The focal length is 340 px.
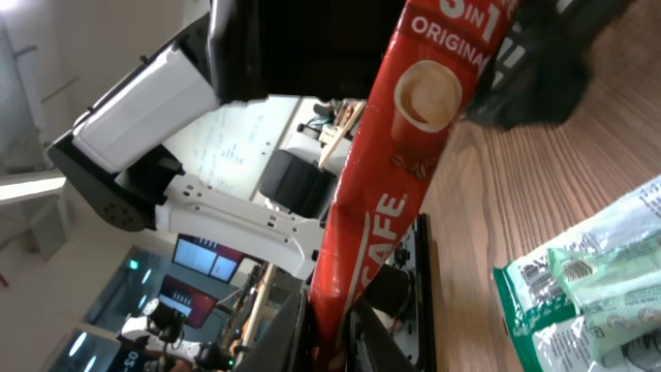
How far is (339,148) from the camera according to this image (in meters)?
2.774

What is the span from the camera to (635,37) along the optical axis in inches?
12.90

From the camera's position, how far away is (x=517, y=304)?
301 millimetres

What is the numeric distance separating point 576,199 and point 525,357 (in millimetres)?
150

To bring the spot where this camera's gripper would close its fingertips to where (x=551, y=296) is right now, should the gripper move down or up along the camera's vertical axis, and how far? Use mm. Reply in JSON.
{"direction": "down", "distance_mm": 58}

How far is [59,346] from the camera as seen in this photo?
10.259 ft

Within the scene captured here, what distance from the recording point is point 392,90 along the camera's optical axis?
3.18 inches

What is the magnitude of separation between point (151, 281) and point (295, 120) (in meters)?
2.596

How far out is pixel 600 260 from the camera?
0.220 metres

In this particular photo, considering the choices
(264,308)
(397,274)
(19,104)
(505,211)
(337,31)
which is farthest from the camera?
(19,104)

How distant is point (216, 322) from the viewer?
2.187 m

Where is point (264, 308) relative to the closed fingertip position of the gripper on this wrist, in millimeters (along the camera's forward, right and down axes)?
(1456, -289, 537)

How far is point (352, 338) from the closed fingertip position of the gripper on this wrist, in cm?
1.9

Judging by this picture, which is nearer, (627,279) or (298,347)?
(298,347)

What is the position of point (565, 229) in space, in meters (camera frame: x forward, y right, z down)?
(0.307, 0.221, 0.041)

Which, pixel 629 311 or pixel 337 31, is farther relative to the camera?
pixel 629 311

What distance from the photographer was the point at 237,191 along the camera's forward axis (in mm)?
3395

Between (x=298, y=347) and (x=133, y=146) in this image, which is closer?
(x=298, y=347)

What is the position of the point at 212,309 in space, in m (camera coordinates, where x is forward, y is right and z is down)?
(2.142, -0.738, 0.798)

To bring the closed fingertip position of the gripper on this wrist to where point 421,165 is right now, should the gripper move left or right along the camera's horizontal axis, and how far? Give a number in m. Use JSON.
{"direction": "right", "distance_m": 0.024}

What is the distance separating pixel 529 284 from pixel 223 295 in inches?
84.63

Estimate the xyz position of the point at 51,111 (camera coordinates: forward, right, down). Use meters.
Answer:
(2.774, -2.311, -0.621)

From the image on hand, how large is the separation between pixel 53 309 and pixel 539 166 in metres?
4.247

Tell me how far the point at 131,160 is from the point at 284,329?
0.326 meters

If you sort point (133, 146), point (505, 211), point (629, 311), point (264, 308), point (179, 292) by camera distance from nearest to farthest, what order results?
point (629, 311) → point (133, 146) → point (505, 211) → point (264, 308) → point (179, 292)

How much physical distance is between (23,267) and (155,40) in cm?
261.1

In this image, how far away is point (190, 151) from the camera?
316.9cm
